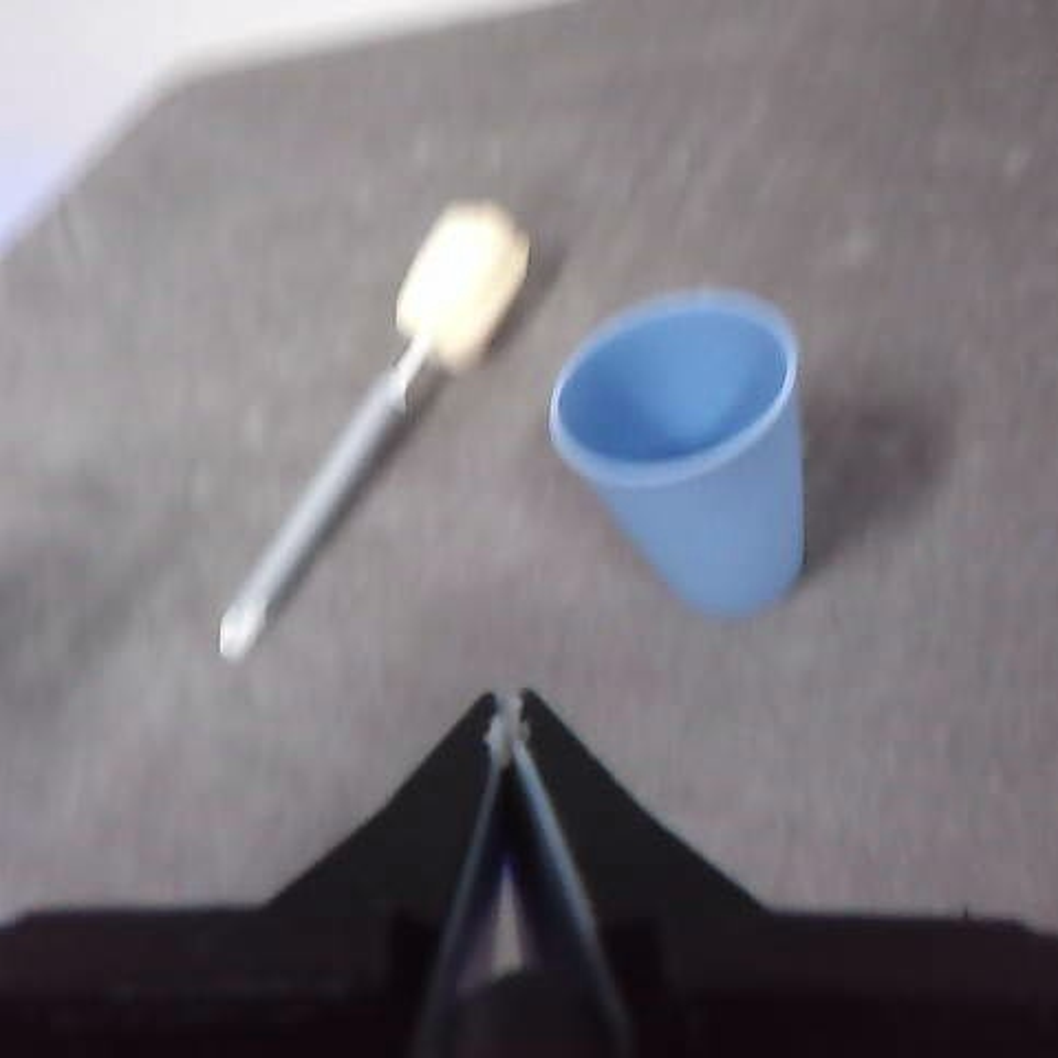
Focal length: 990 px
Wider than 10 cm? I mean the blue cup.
Nope.
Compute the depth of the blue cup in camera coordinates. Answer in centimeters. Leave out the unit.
37.7
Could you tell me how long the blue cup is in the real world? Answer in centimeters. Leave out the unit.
11.5
